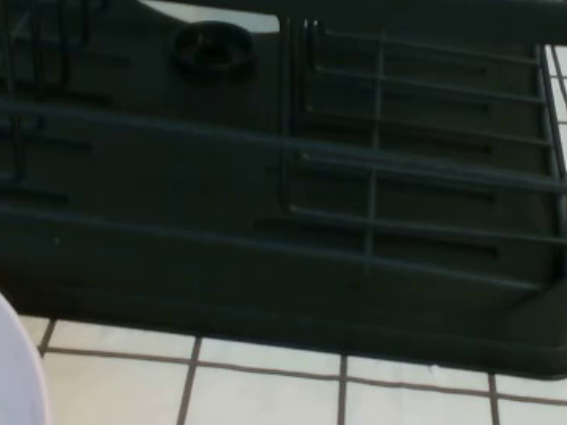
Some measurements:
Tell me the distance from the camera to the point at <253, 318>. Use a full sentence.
Along the camera's viewing axis, the point at <253, 318> is 34.7 centimetres out.
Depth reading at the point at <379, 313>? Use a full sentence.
The point at <379, 313> sits 34.2 centimetres from the camera.
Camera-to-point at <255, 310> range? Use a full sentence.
The photo places the point at <255, 310> at a depth of 34.6 centimetres.
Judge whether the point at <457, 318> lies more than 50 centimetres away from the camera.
No.
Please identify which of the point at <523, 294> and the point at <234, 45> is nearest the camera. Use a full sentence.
Between the point at <234, 45> and the point at <523, 294>, the nearer to the camera turns out to be the point at <523, 294>.
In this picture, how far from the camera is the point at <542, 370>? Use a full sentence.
In camera coordinates, the point at <542, 370> has a depth of 34.5 centimetres.
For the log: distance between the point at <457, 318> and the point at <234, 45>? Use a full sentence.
The direct distance between the point at <457, 318> and the point at <234, 45> works out to 19.0 centimetres.
